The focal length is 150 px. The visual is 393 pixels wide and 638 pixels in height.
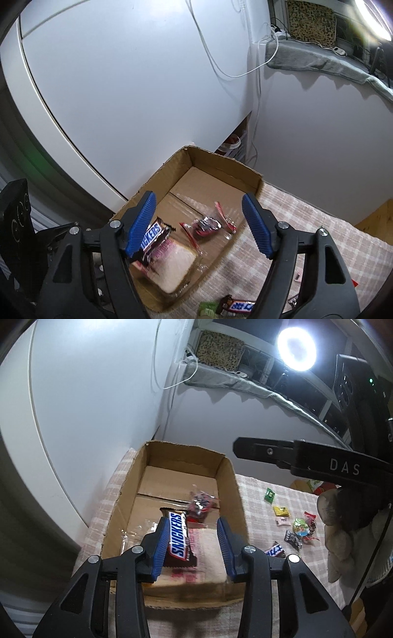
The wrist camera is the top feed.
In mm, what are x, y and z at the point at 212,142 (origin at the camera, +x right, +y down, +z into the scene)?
(51, -45, 497)

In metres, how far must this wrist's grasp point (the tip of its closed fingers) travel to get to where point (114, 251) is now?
0.088

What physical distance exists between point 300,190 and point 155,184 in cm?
85.0

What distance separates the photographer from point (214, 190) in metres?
0.279

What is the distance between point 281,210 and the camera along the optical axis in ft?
0.737

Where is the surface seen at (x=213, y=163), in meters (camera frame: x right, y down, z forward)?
(0.029, 0.013, 0.279)

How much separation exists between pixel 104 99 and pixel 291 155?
76.7 cm

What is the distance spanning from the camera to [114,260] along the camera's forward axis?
0.044 m

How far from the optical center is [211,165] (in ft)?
0.940

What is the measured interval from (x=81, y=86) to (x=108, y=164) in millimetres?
147

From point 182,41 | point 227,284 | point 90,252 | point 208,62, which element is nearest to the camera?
point 90,252

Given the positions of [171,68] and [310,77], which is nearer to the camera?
[171,68]

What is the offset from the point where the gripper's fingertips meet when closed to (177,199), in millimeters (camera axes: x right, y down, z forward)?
(-39, 47, 152)

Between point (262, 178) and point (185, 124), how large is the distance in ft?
0.748

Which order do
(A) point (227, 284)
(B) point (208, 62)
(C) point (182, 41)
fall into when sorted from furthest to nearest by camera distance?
(B) point (208, 62)
(C) point (182, 41)
(A) point (227, 284)

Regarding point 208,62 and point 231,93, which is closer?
point 208,62

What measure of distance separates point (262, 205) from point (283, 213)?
0.044 meters

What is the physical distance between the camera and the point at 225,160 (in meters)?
0.253

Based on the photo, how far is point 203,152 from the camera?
0.908 feet

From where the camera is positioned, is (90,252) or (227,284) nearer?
(90,252)

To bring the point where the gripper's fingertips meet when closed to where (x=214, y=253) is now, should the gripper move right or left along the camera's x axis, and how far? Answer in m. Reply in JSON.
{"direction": "right", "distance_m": 0.025}

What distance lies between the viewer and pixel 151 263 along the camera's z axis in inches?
6.79

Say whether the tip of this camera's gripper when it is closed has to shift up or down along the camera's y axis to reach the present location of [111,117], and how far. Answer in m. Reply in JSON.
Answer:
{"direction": "up", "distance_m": 0.101}

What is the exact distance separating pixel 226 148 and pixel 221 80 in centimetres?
34.7

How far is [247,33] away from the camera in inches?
15.54

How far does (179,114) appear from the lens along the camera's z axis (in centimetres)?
33.5

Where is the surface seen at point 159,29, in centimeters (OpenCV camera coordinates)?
(-6.9, -23.3, 20.1)
